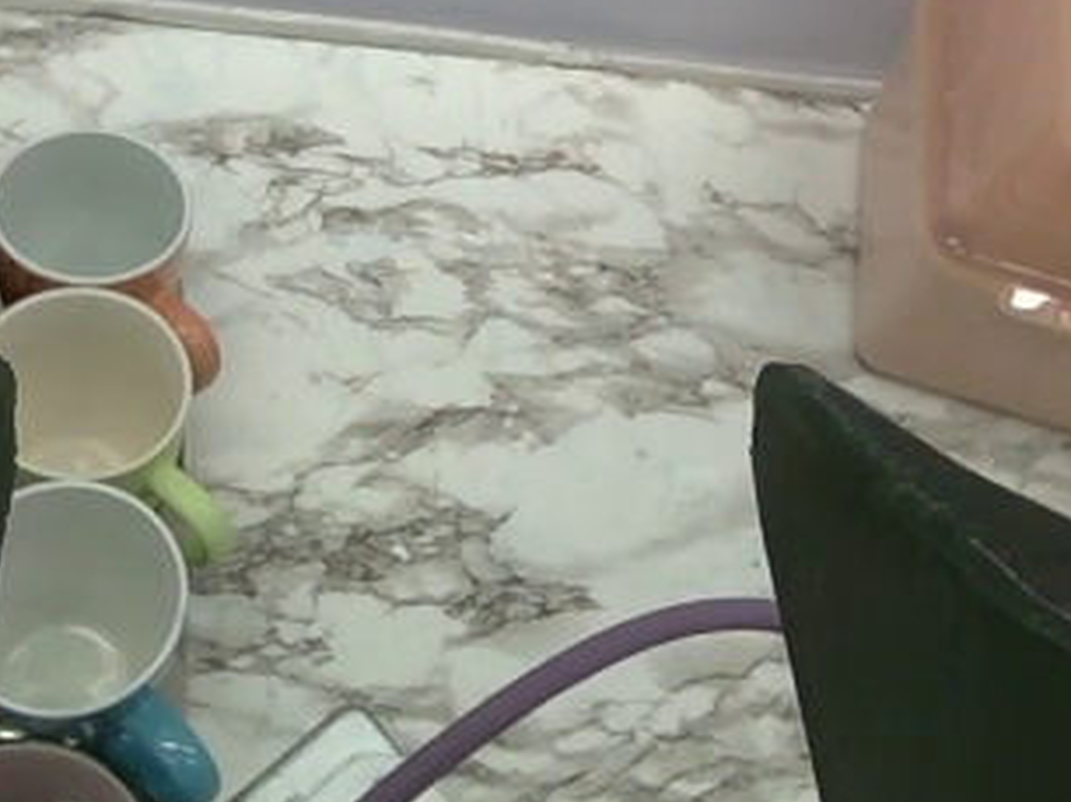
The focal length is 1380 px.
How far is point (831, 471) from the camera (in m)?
0.120
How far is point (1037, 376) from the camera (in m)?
0.672
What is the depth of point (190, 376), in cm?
52.0
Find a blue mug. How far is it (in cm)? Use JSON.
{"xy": [89, 597], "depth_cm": 49.2}
